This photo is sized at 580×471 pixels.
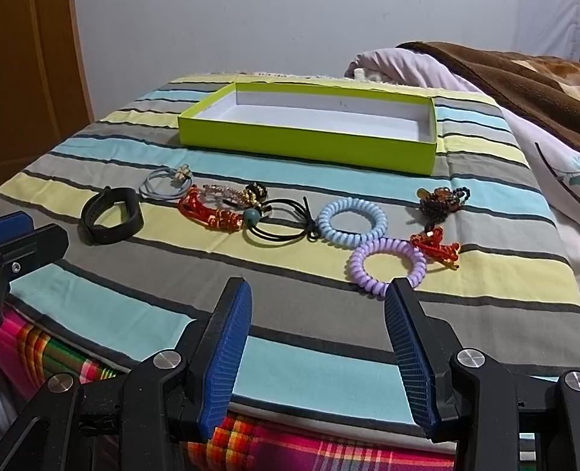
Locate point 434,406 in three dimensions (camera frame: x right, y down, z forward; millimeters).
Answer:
(30, 37, 69)

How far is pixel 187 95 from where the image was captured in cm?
56.0

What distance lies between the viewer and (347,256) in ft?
0.842

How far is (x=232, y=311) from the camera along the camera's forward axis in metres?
0.103

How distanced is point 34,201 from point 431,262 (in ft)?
1.239

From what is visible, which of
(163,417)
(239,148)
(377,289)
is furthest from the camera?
(239,148)

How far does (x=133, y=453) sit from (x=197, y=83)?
65.5 cm

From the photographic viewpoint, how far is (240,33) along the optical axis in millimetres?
1293

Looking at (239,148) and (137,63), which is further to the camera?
(137,63)

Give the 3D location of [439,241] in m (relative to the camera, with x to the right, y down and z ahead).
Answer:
(0.102, 0.006, 0.241)

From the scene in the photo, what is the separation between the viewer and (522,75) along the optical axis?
2.211ft

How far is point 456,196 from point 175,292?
221 mm

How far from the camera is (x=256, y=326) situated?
208 millimetres

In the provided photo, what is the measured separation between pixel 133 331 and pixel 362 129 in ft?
1.098

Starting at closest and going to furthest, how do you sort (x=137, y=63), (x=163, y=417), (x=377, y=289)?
1. (x=163, y=417)
2. (x=377, y=289)
3. (x=137, y=63)

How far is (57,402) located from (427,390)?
8.0 centimetres

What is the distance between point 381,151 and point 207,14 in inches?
48.74

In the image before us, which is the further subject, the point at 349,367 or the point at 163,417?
the point at 349,367

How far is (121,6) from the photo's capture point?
111.5cm

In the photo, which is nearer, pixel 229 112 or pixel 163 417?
pixel 163 417

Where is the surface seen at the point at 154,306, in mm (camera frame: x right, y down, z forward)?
(-85, 46, 220)

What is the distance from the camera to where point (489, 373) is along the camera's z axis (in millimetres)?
70

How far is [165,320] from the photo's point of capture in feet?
0.692
